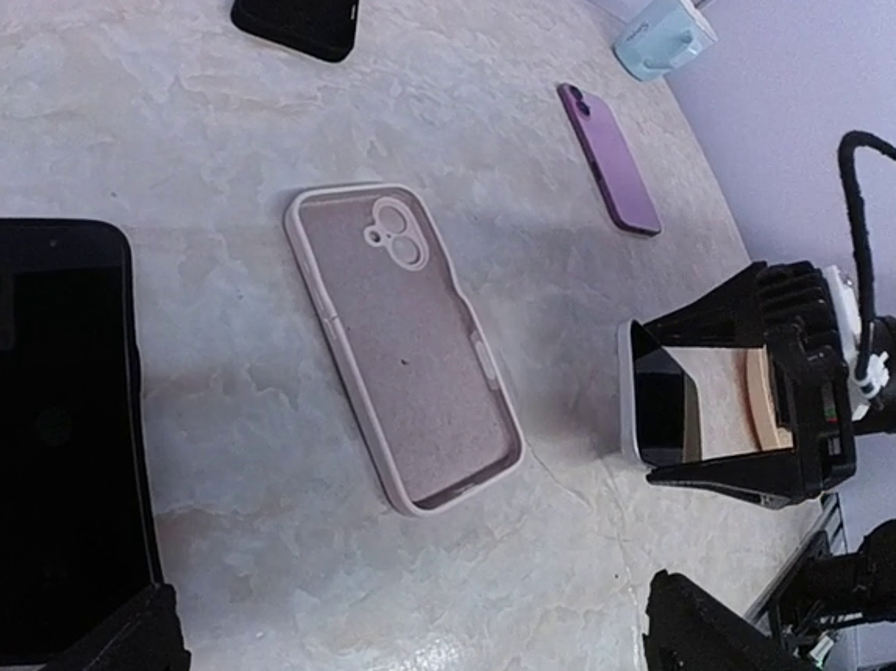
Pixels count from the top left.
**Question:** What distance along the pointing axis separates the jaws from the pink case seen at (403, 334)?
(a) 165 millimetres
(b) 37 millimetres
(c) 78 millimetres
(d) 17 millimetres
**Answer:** (a)

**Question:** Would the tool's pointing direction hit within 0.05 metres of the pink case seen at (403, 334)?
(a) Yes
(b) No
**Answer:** (a)

